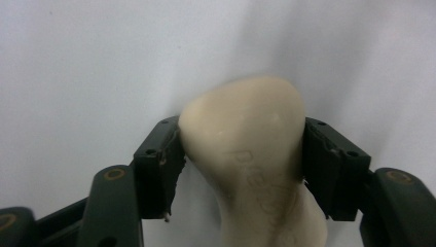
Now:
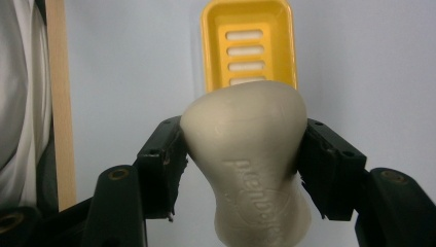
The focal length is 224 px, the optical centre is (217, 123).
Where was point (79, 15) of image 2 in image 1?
out of view
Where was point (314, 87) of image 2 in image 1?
out of view
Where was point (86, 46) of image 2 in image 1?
out of view
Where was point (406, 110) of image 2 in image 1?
out of view
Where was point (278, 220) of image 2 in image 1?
moved
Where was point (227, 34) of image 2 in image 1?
out of view
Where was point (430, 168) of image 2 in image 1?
out of view
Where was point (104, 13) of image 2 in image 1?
out of view
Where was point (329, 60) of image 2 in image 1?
out of view
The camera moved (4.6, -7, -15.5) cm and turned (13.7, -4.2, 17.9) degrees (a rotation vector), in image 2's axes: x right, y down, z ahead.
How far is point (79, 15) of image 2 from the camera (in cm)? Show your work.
In image 1: out of view, so can't triangulate
Depth: about 25.2 cm
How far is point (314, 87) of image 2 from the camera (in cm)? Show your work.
In image 1: out of view, so can't triangulate
Depth: about 26.4 cm
